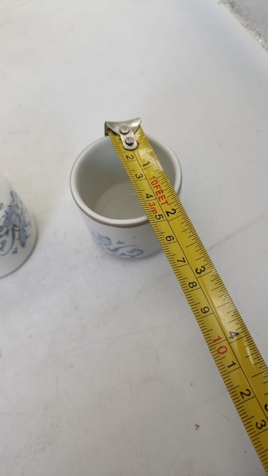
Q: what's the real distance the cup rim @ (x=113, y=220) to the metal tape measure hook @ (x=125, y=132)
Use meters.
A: About 0.050m.
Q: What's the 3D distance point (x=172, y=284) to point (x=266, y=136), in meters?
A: About 0.110m.
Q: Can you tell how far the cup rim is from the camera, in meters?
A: About 0.206m.
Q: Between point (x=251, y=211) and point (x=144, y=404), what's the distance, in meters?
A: About 0.115m.
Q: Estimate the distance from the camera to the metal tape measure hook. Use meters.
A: About 0.232m.
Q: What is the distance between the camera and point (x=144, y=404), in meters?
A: About 0.214m.
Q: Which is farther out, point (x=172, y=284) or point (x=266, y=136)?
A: Point (x=266, y=136).
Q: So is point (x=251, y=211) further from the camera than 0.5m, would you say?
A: No.
